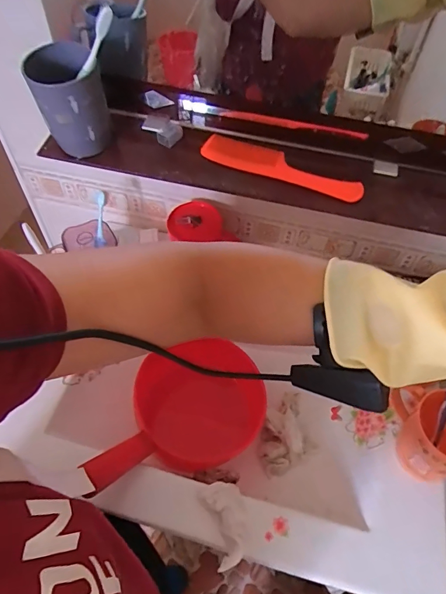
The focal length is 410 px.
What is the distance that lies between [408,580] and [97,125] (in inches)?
24.76

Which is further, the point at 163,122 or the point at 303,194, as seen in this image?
the point at 163,122

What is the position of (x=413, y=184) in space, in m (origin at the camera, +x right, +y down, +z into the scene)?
(0.247, -0.146, 0.528)

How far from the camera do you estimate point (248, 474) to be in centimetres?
61.7

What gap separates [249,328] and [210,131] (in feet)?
1.183

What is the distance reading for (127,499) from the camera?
19.88 inches

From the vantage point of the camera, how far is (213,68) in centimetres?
112.5

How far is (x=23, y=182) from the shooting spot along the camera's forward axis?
29.98 inches

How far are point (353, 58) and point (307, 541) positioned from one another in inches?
85.82

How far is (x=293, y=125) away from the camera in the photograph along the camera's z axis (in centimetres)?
55.2

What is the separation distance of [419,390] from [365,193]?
24.7 cm

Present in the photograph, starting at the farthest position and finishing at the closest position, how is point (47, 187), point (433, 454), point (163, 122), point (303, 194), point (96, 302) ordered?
point (47, 187), point (163, 122), point (303, 194), point (433, 454), point (96, 302)

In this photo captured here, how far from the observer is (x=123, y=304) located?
26.1 centimetres

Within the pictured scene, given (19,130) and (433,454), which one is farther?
(19,130)

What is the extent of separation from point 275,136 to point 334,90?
6.879 ft

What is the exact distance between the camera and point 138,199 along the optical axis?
0.713m

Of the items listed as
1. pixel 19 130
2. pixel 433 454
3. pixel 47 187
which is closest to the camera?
pixel 433 454

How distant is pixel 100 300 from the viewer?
25.3 cm

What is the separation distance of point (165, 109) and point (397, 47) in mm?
2064

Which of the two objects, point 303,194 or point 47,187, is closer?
point 303,194

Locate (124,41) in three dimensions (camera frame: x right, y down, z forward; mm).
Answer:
(-123, -319, 505)

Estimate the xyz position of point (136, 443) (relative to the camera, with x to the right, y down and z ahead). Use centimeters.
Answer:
(-10.9, 18.5, 52.5)

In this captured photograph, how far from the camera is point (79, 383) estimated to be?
60.6cm
